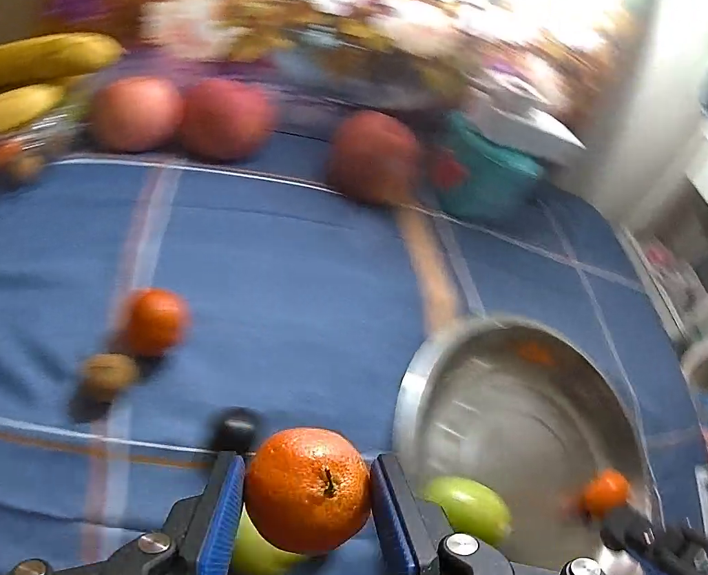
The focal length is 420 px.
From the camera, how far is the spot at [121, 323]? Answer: Maybe 8.3 inches.
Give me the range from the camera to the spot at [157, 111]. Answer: The spot at [157, 111] sits about 11.4 inches away.
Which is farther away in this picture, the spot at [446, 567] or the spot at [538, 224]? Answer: The spot at [538, 224], by depth.
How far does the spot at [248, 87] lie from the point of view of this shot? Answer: 12.6 inches from the camera.
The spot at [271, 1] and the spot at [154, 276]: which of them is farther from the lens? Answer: The spot at [271, 1], by depth.
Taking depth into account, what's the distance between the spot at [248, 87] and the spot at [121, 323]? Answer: Close to 8.7 inches.
